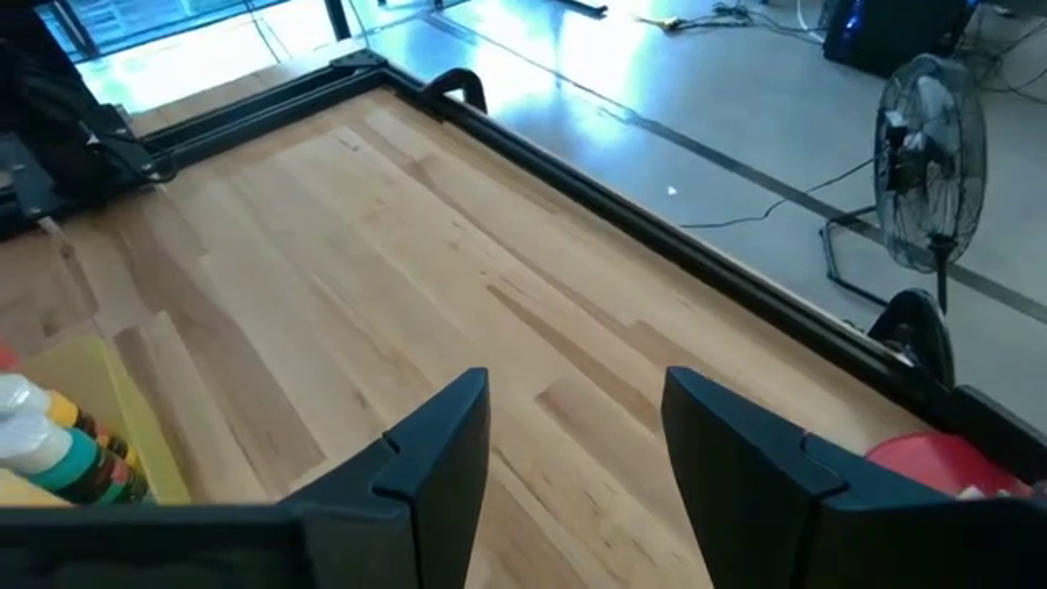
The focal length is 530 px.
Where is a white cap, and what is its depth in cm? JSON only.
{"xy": [35, 440], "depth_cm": 27.2}
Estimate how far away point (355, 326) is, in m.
0.44
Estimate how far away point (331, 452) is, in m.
0.37
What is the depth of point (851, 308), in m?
1.50
